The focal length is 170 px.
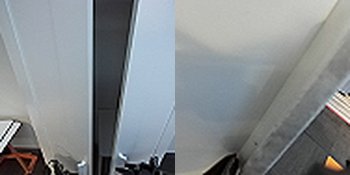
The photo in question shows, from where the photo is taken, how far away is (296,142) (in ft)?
5.443

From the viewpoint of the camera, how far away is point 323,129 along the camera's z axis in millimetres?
2125

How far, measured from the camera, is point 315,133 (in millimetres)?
1966

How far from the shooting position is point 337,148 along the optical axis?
1.933m

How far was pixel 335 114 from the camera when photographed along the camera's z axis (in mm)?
2711

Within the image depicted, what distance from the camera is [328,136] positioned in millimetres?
2039
